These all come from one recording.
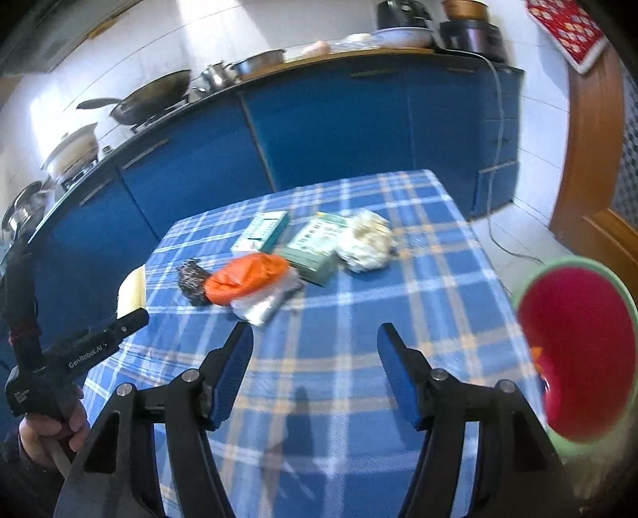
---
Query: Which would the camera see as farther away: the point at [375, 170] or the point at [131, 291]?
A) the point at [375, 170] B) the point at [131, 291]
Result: A) the point at [375, 170]
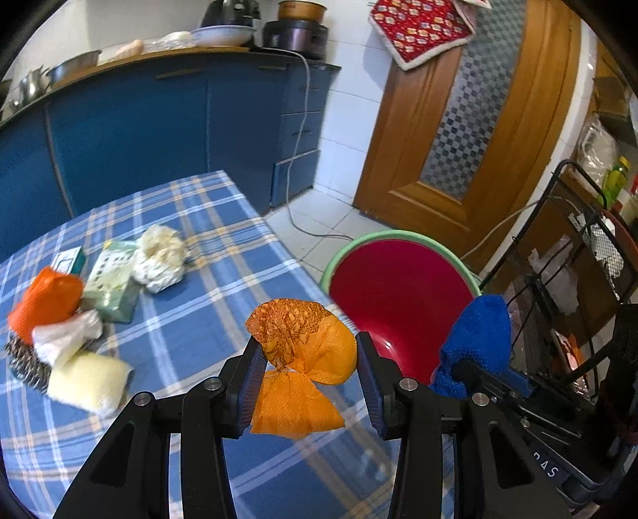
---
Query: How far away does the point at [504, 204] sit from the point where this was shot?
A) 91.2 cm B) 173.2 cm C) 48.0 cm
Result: A) 91.2 cm
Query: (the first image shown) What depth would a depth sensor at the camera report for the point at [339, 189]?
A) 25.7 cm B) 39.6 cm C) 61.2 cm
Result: B) 39.6 cm
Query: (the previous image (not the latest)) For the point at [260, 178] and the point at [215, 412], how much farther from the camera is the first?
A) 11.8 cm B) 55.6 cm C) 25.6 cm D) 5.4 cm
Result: B) 55.6 cm
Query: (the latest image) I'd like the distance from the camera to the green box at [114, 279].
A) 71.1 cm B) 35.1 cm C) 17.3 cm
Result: C) 17.3 cm
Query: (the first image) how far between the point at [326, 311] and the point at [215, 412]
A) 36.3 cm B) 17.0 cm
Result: B) 17.0 cm
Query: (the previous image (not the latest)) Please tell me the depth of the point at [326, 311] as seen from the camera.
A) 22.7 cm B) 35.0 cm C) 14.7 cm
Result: A) 22.7 cm
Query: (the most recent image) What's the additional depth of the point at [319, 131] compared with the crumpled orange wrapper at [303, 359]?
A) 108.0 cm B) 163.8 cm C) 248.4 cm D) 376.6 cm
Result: A) 108.0 cm
